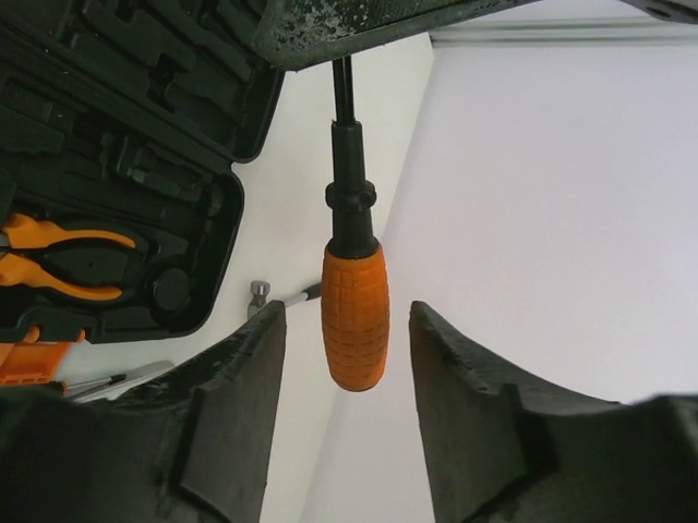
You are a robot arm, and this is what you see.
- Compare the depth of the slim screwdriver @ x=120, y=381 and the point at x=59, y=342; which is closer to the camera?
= point at x=59, y=342
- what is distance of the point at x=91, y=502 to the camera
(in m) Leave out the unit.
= 0.042
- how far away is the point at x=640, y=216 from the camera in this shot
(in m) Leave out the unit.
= 0.633
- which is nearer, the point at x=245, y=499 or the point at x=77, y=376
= point at x=245, y=499
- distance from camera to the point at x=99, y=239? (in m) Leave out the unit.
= 0.276
